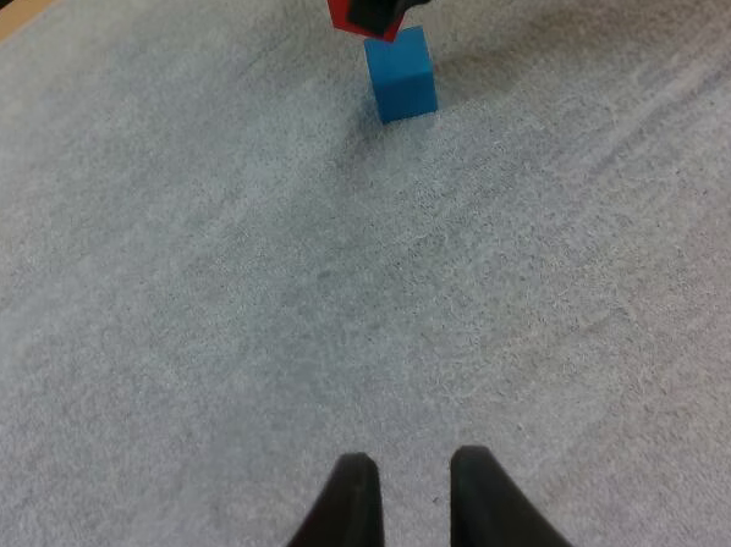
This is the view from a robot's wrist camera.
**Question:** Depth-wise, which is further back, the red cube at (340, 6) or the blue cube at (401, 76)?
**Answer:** the blue cube

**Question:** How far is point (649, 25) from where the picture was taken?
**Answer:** approx. 49.6 centimetres

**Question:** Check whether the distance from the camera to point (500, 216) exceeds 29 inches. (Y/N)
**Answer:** N

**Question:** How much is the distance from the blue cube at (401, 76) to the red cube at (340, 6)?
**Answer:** approx. 8.5 centimetres

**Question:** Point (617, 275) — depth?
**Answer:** approx. 42.3 centimetres

